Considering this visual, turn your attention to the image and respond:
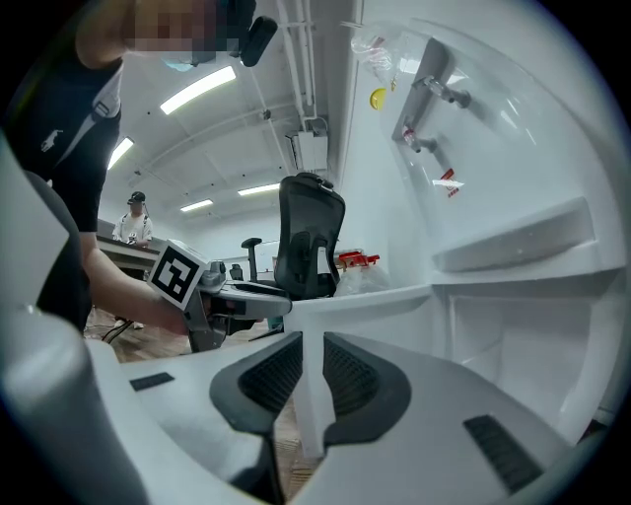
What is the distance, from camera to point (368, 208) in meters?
1.414

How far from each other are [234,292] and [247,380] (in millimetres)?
144

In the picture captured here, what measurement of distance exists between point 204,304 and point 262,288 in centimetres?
9.4

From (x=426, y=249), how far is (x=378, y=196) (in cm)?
104.7

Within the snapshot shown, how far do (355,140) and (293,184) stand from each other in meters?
1.284

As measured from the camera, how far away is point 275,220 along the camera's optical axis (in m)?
4.710

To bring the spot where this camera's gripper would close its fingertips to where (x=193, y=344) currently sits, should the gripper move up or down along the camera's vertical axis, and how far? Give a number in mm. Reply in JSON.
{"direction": "down", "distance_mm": 69}

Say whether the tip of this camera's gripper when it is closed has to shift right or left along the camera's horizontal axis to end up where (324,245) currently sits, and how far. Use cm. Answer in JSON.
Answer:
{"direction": "right", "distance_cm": 6.2}

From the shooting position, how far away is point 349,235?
2574 millimetres

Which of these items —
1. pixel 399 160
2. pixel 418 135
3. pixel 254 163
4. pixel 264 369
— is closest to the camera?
pixel 264 369

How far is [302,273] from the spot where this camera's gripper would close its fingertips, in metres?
0.703

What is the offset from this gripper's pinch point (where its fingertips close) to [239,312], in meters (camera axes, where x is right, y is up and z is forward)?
(-0.089, -0.017, 0.062)

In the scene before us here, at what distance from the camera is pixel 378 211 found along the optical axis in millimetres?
1178

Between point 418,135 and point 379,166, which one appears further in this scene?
point 379,166

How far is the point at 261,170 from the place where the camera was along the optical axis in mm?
3494

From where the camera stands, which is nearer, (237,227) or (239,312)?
(239,312)

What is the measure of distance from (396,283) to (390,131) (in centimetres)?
92.7

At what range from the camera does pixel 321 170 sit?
3320 millimetres

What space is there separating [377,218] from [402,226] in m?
0.427

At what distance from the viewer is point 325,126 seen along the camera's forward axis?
217.3cm

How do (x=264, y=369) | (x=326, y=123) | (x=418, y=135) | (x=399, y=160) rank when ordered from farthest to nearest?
(x=326, y=123), (x=399, y=160), (x=418, y=135), (x=264, y=369)

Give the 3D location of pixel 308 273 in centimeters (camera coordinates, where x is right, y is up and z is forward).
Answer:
(-4.0, -9.2, 79.1)

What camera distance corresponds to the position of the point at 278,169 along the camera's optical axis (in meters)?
3.565

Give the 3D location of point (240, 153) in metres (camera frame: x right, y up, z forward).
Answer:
(-1.756, 2.403, 2.834)

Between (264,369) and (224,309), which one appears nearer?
(264,369)

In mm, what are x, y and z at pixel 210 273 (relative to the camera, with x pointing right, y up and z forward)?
(-145, -24, 180)

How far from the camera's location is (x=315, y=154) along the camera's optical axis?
2.597 metres
